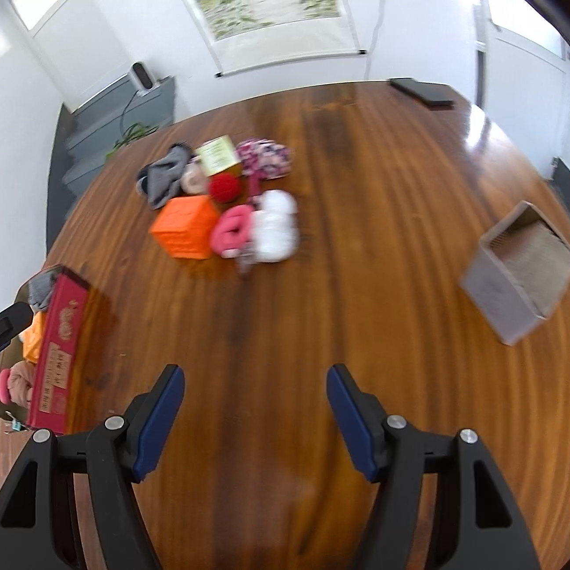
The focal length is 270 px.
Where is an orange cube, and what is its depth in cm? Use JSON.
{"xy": [188, 230], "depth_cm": 26.4}
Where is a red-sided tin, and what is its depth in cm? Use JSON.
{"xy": [58, 347], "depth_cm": 28.5}
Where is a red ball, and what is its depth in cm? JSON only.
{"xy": [224, 187], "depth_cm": 31.5}
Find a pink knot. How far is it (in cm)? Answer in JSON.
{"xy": [232, 230], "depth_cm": 28.8}
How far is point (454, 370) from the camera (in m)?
0.17
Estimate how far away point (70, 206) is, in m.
1.55
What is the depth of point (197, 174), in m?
0.33
